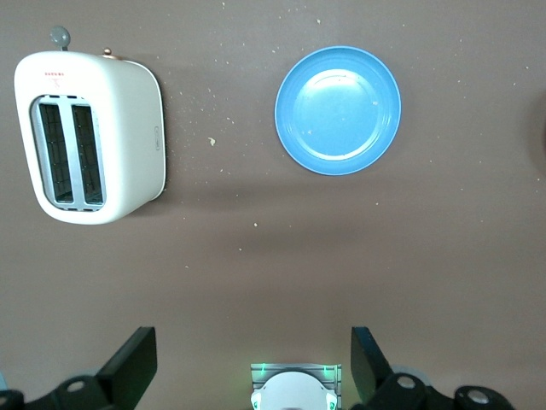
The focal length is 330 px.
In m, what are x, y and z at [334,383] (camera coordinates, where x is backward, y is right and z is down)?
(-0.718, 0.129, 0.382)

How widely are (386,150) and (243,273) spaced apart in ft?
1.138

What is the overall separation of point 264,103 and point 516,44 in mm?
397

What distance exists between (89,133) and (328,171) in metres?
0.361

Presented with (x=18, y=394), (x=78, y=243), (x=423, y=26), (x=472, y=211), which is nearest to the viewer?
(x=18, y=394)

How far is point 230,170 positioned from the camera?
58.4 centimetres

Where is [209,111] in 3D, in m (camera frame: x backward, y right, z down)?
(-0.555, -0.111, -0.163)

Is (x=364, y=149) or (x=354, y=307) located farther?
(x=354, y=307)

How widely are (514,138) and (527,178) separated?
75mm

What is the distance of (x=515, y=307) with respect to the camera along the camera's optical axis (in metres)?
0.637

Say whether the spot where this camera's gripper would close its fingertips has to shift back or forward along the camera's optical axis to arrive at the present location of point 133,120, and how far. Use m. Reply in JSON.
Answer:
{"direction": "forward", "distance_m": 0.285}

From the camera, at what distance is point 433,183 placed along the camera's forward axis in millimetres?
573

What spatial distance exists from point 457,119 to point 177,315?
2.102 feet

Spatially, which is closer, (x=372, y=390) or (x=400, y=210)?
(x=372, y=390)

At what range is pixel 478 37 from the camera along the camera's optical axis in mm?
502

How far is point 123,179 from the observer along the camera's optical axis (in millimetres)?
438

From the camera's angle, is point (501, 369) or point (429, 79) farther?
point (501, 369)

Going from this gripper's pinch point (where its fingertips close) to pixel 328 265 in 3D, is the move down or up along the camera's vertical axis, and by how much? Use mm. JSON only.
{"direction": "down", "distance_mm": 45}

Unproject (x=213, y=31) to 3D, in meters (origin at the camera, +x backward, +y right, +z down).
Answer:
(-0.517, -0.098, -0.279)

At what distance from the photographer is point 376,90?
1.706 feet

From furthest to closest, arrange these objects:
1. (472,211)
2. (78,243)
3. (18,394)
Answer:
1. (78,243)
2. (472,211)
3. (18,394)

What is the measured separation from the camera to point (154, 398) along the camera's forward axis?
2.484 ft

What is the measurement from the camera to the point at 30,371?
750mm

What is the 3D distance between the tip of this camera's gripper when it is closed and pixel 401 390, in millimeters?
81

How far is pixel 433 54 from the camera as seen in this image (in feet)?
1.680

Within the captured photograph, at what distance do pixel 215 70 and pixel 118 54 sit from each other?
161mm

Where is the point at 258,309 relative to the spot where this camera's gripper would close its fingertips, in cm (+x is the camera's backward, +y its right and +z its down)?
(-50.4, -2.4, 14.2)
